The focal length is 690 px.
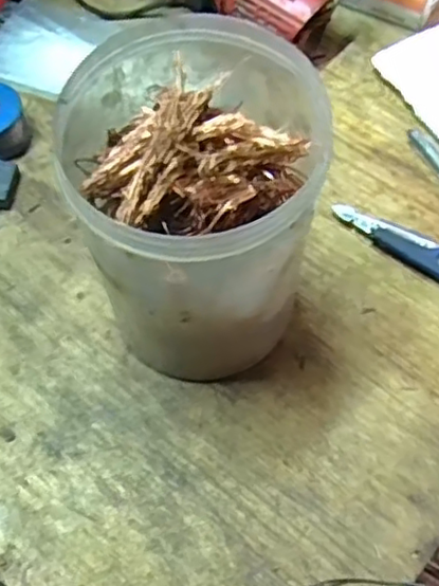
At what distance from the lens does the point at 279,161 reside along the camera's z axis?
1.236ft

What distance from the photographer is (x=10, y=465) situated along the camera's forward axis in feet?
1.450

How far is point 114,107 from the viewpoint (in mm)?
395

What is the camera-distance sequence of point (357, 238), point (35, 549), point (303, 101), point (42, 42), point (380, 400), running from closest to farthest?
point (303, 101)
point (35, 549)
point (380, 400)
point (357, 238)
point (42, 42)

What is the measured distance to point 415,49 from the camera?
1.929 ft

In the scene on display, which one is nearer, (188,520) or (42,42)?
(188,520)

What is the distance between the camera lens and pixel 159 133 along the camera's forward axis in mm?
364

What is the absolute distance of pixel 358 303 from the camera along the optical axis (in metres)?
0.494

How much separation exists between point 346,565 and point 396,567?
30 millimetres

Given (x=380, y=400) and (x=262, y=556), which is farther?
(x=380, y=400)

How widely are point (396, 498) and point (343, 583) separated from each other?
0.064 metres

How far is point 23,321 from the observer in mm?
490

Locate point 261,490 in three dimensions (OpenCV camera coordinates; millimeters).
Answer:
(27, 127, 429)

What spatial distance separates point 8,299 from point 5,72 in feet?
0.697

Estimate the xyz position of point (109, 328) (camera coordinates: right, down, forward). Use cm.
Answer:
(-7.9, 2.6, 49.3)

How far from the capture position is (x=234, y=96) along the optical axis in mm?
414

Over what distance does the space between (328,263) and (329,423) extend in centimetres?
12.2

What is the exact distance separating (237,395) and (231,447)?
1.49 inches

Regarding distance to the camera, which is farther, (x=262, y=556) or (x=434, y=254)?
(x=434, y=254)

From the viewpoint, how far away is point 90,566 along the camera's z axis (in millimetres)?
407

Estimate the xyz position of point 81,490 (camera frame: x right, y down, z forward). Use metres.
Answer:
(-0.089, 0.127, 0.430)

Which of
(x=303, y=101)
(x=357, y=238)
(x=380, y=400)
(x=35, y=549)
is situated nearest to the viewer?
(x=303, y=101)

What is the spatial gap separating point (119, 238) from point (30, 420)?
0.192 metres
